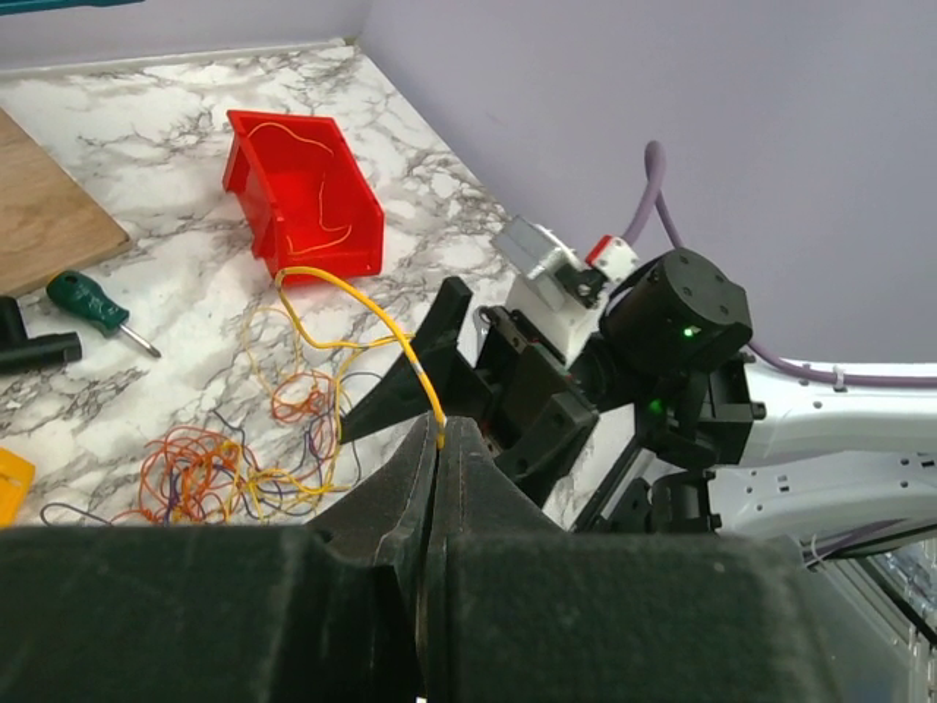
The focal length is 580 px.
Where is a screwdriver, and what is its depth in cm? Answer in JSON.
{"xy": [73, 292], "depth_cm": 45.2}
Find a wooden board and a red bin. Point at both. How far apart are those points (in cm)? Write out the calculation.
Wooden board: at (53, 227), depth ≈ 48.7 cm
Red bin: at (311, 205), depth ≈ 66.4 cm
Difference across the image ≈ 18.4 cm
Depth difference = 66.4 - 48.7 = 17.7 cm
Distance = sqrt(difference across the image^2 + depth difference^2) = sqrt(18.4^2 + 17.7^2) = 25.5 cm
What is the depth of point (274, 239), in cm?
55.2
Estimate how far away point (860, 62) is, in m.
0.579
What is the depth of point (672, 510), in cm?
55.4
